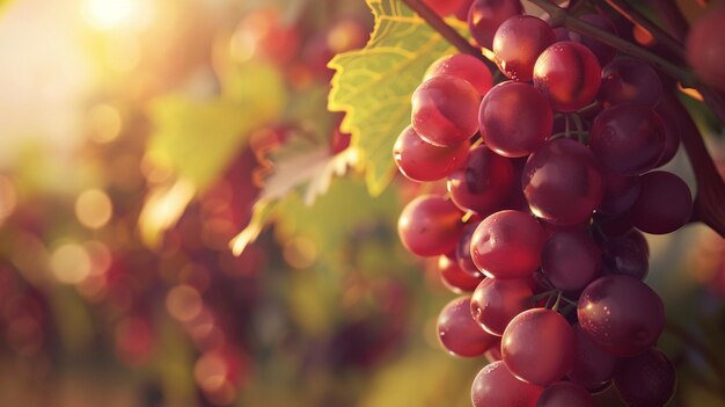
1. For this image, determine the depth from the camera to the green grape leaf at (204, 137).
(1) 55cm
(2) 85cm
1
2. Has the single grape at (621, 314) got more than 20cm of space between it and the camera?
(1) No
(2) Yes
2
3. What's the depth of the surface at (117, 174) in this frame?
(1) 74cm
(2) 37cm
1
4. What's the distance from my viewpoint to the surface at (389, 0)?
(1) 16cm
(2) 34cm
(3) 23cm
2
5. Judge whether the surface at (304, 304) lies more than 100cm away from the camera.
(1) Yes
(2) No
2
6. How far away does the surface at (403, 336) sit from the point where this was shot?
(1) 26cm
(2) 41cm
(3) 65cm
3
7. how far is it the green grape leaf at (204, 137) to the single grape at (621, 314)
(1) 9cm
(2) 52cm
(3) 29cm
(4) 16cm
3
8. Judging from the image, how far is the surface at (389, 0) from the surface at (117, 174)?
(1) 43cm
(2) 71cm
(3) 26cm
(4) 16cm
1
